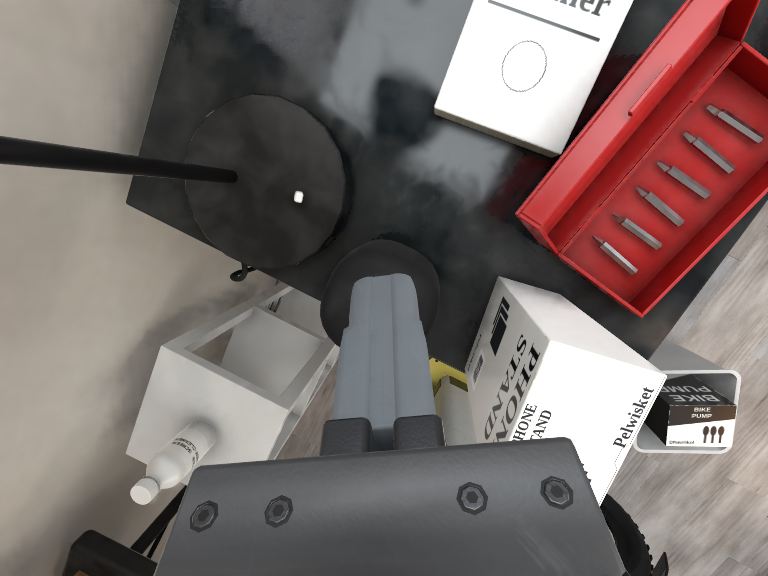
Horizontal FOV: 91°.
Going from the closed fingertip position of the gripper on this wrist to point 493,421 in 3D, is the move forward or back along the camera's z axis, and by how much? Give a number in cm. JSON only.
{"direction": "forward", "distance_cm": 11.2}

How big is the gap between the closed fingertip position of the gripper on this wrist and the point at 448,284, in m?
0.242

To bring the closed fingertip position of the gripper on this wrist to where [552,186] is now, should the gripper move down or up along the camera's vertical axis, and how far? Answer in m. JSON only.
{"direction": "up", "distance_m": 0.066}

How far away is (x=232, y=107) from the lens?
1.092 feet

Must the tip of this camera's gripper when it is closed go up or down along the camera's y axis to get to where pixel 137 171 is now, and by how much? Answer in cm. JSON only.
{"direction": "up", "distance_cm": 7.4}

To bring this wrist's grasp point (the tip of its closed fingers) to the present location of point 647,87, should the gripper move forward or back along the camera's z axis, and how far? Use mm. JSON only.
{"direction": "forward", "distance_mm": 86}

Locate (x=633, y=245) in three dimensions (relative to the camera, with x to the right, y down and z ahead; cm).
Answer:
(21.9, -3.7, 33.2)

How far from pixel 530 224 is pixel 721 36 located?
0.205 meters

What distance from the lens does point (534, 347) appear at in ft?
0.691

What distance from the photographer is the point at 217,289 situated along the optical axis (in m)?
0.770

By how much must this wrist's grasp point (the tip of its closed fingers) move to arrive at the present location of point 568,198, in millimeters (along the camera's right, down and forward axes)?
(143, -72, 164)

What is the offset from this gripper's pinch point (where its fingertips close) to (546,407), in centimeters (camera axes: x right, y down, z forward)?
(8.6, 6.1, 7.0)

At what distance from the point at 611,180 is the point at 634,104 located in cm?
9.3

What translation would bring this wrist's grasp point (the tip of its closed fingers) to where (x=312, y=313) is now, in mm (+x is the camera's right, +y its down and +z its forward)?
(-209, 73, 974)

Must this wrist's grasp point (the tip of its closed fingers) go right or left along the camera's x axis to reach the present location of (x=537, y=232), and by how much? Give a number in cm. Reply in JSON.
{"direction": "right", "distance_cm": 10.4}

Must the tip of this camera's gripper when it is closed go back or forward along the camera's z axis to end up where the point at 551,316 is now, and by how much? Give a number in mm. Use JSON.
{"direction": "forward", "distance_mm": 117}

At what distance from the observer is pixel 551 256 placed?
346mm

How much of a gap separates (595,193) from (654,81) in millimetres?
102

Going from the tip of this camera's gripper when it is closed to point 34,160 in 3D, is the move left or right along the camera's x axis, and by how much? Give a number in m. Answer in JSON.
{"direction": "left", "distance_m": 0.160}

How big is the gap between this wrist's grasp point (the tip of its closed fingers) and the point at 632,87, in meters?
0.208
